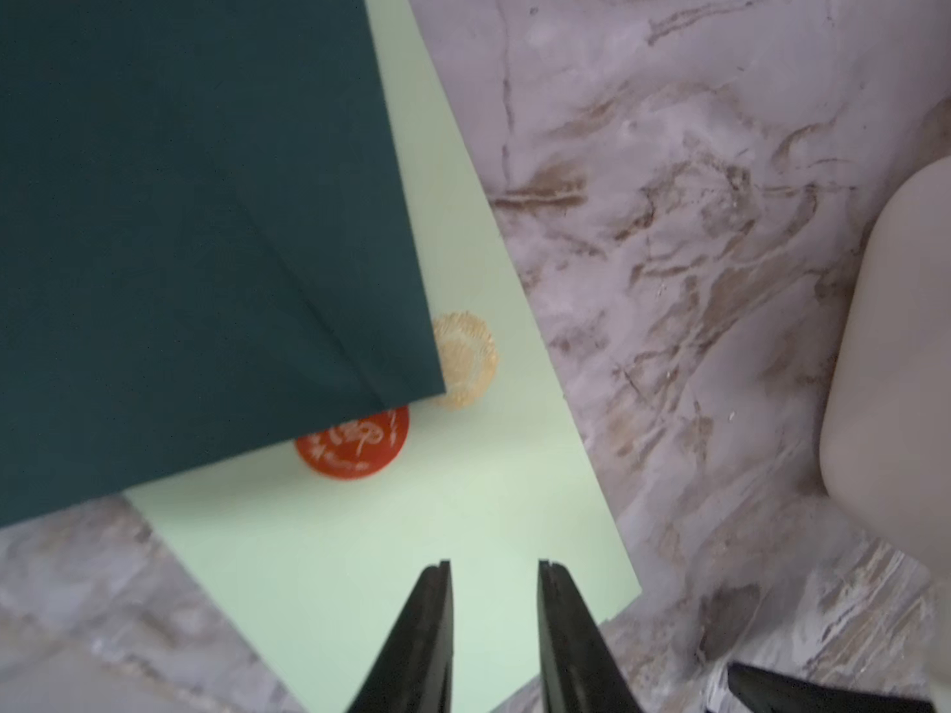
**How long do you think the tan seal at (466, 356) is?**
Around 2.6 centimeters

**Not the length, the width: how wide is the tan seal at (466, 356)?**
Around 1.7 centimeters

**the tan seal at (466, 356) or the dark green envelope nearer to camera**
The dark green envelope

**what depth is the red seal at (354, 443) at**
Around 12.0 centimeters

